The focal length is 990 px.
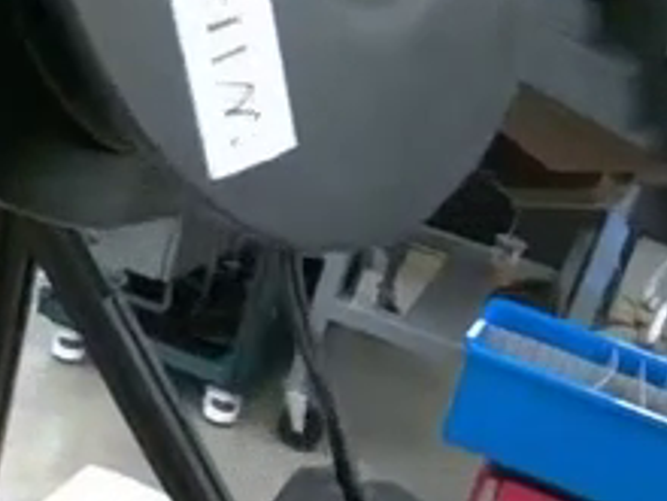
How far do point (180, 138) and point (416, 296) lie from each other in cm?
277.9

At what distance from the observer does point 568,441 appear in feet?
6.083

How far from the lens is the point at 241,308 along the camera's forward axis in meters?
2.556

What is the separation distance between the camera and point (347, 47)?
82 mm

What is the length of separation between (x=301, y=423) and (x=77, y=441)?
1.880 feet

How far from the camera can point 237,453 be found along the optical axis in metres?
2.291

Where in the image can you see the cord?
(335, 426)

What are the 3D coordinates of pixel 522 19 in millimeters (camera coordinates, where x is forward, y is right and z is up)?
(103, 19, 23)

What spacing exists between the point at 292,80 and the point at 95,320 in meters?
0.375

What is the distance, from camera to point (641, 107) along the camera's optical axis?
6.08 inches

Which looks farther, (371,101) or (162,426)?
(162,426)

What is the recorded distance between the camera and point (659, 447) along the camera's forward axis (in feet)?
5.967

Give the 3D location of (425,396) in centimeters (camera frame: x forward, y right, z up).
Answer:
(290.4, 26.7, -43.5)

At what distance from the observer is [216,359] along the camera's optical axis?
2.459 m

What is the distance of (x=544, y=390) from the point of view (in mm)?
1845

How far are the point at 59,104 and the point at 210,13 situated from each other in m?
0.015

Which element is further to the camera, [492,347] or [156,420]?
[492,347]

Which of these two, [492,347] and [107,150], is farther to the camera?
[492,347]
